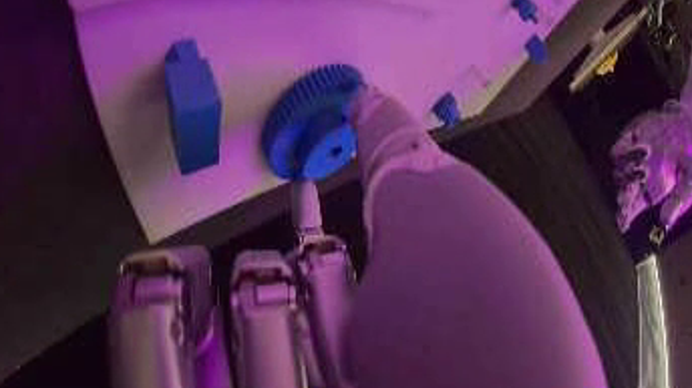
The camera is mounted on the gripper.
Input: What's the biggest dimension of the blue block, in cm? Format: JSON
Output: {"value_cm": 3.3}
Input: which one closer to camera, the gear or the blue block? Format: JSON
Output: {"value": "blue block"}
